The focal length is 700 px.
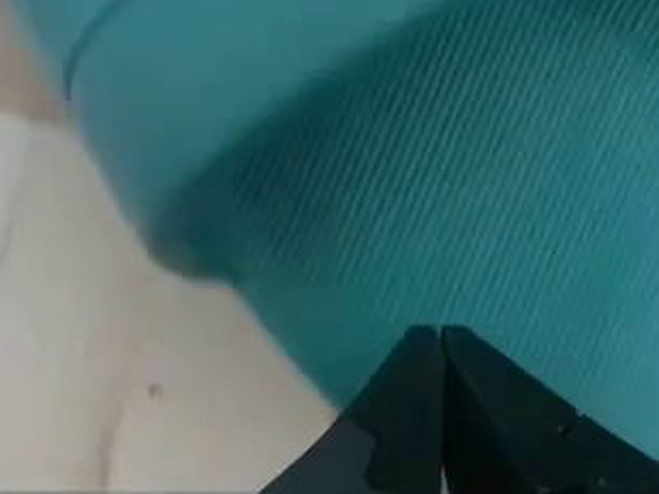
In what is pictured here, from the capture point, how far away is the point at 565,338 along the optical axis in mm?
140

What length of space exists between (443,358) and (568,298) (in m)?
0.06

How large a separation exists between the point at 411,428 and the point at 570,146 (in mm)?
86

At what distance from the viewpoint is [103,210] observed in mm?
142

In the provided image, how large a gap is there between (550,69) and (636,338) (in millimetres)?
58

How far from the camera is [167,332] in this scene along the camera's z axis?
0.470 ft

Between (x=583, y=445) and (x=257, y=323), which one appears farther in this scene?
(x=257, y=323)

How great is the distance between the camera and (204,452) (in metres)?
0.14

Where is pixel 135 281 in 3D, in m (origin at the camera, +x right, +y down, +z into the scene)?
(-0.039, 0.007, 0.143)

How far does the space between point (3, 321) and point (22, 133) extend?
0.04 metres

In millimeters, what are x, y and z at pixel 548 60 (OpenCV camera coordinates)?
(44, -37, 135)

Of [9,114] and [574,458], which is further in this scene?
[9,114]

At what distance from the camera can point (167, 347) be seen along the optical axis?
14.3cm

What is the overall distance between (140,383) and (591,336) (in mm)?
92

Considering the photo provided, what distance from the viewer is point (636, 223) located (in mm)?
138

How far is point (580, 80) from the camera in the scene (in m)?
0.14

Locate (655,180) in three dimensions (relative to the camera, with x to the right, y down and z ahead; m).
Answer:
(0.067, -0.014, 0.137)

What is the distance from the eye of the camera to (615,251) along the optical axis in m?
0.14

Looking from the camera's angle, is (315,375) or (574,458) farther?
(315,375)

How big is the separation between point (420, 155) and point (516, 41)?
0.096 ft

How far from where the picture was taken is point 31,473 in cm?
14.5
